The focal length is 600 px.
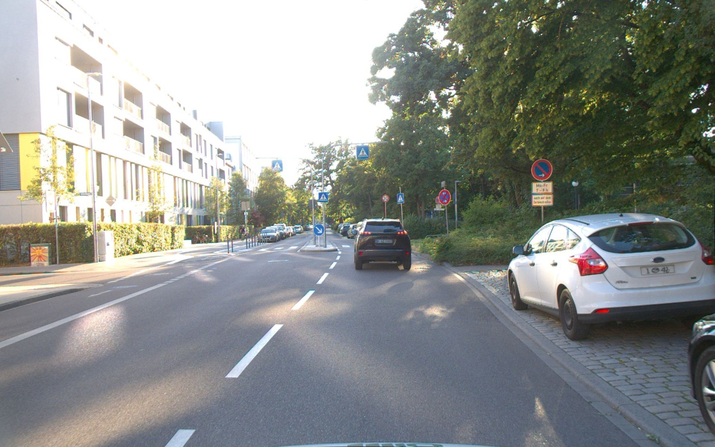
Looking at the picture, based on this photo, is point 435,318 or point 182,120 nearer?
point 435,318

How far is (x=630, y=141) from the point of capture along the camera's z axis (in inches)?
585

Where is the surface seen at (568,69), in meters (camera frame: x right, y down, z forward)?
(4.20, -2.94, 12.34)

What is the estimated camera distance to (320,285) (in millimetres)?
14250

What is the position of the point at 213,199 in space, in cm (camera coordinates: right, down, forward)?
(-1788, -234, 7172)

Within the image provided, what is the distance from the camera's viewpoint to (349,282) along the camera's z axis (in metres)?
14.8

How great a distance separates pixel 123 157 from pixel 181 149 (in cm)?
1917

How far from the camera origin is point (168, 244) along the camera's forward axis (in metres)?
43.4

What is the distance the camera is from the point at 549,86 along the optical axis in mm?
12637

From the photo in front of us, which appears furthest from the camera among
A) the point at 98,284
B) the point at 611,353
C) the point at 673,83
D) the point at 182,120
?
the point at 182,120

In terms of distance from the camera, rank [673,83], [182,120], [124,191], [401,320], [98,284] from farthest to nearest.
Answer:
1. [182,120]
2. [124,191]
3. [98,284]
4. [673,83]
5. [401,320]

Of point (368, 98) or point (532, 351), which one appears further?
point (368, 98)

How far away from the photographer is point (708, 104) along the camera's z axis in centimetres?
1046

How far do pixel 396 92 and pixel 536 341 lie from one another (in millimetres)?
16970

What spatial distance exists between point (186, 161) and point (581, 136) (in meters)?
59.3

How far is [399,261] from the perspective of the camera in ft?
61.2

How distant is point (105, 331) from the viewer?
29.5 ft

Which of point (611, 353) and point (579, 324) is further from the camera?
point (579, 324)

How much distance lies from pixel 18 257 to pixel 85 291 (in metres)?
16.9

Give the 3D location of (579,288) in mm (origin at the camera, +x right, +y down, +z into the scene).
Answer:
(2609, 787, 7265)

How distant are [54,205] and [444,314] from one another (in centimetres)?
2577

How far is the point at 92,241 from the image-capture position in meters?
29.1

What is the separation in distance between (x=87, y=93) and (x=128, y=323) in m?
34.7
